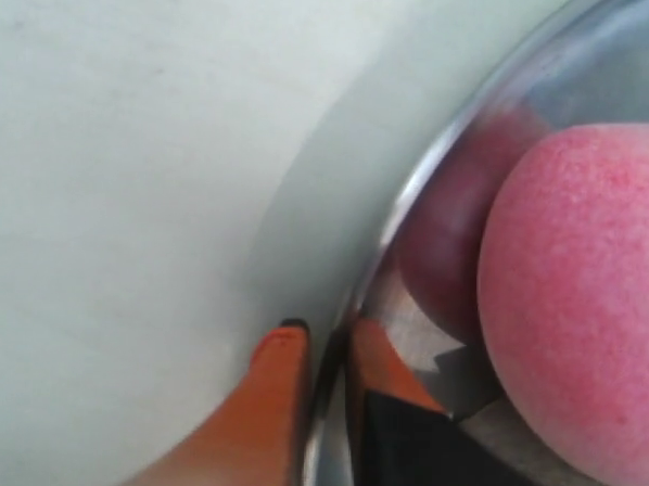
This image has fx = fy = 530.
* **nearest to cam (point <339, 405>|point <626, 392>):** point <626, 392>
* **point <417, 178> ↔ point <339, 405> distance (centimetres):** 5
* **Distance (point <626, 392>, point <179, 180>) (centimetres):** 10
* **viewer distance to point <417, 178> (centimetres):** 12
